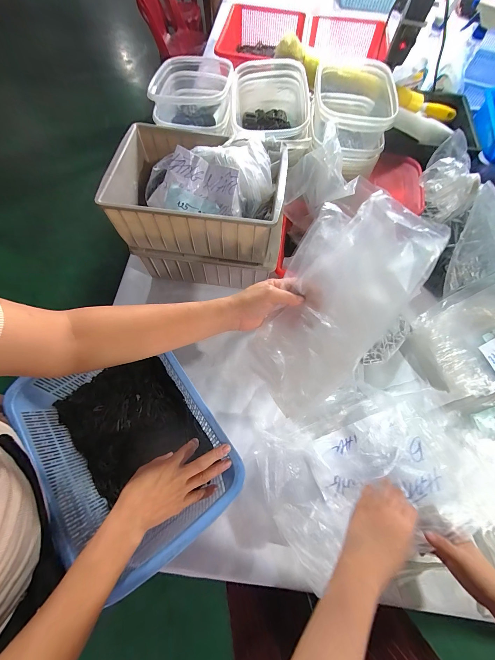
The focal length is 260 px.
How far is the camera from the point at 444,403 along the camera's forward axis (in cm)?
53.8

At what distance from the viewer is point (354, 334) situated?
315 mm

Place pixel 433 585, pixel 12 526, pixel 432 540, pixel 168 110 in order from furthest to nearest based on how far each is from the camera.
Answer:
pixel 168 110, pixel 433 585, pixel 432 540, pixel 12 526

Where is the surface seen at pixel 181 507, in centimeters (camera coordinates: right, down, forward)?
(-9.4, 25.0, 36.6)

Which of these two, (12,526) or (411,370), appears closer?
(12,526)

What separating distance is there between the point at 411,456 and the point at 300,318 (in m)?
0.32

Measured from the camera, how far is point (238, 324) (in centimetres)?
36.9

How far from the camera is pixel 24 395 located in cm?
43.6

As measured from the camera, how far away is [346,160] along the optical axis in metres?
0.54

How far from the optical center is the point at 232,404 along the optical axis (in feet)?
1.72

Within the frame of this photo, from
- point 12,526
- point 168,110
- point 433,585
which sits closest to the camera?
point 12,526

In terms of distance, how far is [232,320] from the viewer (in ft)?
1.17

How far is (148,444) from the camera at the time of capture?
470 mm

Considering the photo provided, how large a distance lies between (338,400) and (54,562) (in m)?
0.50

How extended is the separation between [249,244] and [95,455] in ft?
1.52

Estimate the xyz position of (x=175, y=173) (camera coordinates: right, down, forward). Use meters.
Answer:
(-0.128, -0.280, 0.463)

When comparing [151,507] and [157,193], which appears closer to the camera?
[151,507]

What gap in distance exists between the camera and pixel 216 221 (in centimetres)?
41.7

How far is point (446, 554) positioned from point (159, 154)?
83.2 centimetres

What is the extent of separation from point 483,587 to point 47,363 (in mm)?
600

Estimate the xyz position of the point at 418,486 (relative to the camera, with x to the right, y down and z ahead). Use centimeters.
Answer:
(28.0, 25.5, 42.4)

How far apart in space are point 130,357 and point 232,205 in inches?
12.34

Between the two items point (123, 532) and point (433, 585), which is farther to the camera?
point (433, 585)
